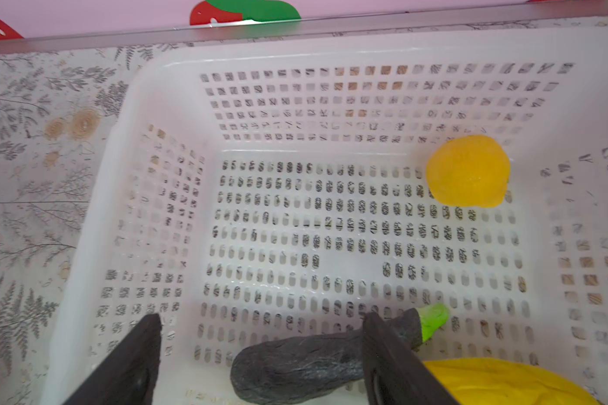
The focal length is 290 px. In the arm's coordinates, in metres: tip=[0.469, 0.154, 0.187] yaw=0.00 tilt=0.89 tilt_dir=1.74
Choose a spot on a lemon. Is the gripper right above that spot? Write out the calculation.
Lemon: pixel (469, 165)
Where the gripper would land: (297, 311)
Gap right in the picture ≈ 0.130 m
Gap up in the picture ≈ 0.089 m
Picture right, in the arm's axes = (cos(yaw), sin(yaw)) = (cos(0.00), sin(0.00)) = (1.000, 0.000)
Picture up, in the arm's axes = (-sin(yaw), cos(yaw)) = (0.000, 1.000)
Move = gap right × picture right + gap up × picture up = 0.130 × (1.000, 0.000) + 0.089 × (0.000, 1.000) = (0.130, 0.089) m
Goal = tip + move = (0.469, 0.154) + (0.130, 0.089) = (0.599, 0.243) m
Length of the move = √(0.130² + 0.089²) = 0.158 m
Lined up (within 0.02 m)? 0.158 ≥ 0.02, so no
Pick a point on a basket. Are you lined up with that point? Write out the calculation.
Basket: pixel (266, 225)
Where the gripper would land: (297, 311)
Gap right in the picture ≈ -0.025 m
Gap up in the picture ≈ 0.068 m
Picture right, in the arm's axes = (cos(yaw), sin(yaw)) = (cos(0.00), sin(0.00)) = (1.000, 0.000)
Picture up, in the arm's axes = (-sin(yaw), cos(yaw)) = (0.000, 1.000)
Move = gap right × picture right + gap up × picture up = -0.025 × (1.000, 0.000) + 0.068 × (0.000, 1.000) = (-0.025, 0.068) m
Goal = tip + move = (0.469, 0.154) + (-0.025, 0.068) = (0.444, 0.222) m
Length of the move = √((-0.025)² + 0.068²) = 0.072 m
Lined up (within 0.02 m)? 0.072 ≥ 0.02, so no
